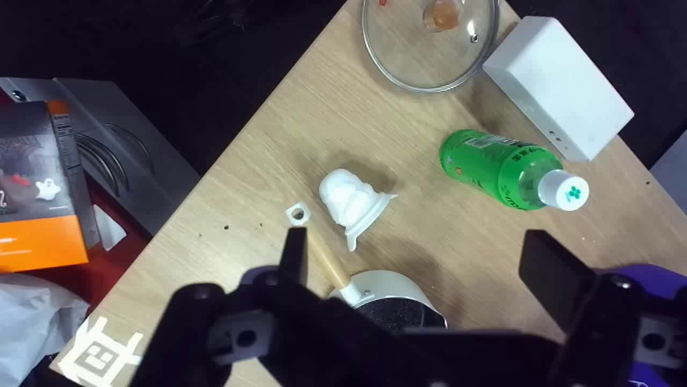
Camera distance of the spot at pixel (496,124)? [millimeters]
537 mm
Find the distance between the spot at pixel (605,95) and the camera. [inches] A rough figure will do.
19 in
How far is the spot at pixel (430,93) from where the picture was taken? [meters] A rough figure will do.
0.51 m
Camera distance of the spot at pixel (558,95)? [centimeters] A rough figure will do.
47 cm
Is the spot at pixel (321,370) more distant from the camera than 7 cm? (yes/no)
yes
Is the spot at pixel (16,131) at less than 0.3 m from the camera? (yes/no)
no
